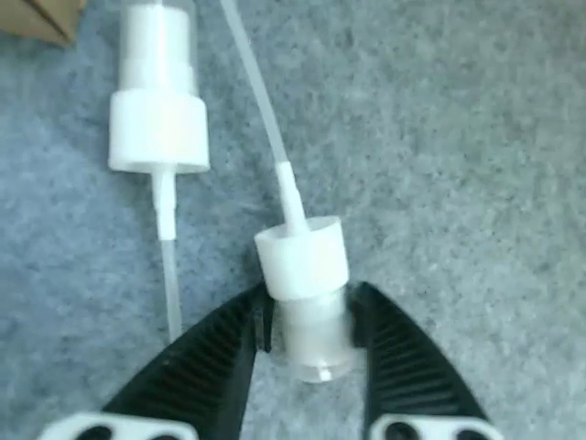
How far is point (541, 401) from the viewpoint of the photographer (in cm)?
13.8

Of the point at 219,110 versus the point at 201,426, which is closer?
the point at 201,426

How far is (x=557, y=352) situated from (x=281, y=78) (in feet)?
0.41

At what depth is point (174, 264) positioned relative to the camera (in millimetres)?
112

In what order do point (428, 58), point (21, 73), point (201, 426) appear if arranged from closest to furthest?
point (201, 426)
point (21, 73)
point (428, 58)

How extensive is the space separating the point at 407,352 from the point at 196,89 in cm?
7.9

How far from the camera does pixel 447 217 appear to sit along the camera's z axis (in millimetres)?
129

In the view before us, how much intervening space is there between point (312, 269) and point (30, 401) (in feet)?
0.27

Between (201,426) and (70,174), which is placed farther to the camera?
(70,174)

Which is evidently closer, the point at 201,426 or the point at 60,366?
the point at 201,426

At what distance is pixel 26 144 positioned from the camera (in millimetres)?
105

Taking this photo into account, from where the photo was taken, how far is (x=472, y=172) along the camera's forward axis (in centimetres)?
13.0

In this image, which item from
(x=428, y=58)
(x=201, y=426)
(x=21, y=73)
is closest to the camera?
(x=201, y=426)

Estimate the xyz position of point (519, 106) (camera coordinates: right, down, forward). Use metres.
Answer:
(0.069, -0.036, 0.132)

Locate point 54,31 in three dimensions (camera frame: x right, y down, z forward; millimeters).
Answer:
(-57, -43, 94)

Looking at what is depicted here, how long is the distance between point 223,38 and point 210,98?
0.055 feet

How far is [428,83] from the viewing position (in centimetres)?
12.6

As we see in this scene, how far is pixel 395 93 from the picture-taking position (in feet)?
0.41

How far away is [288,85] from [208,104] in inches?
0.92

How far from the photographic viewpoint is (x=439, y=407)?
81mm

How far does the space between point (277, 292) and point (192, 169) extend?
3.8cm

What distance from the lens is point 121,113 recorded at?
0.09 metres

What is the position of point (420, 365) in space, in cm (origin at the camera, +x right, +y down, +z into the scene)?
(2.6, 3.2, 9.1)
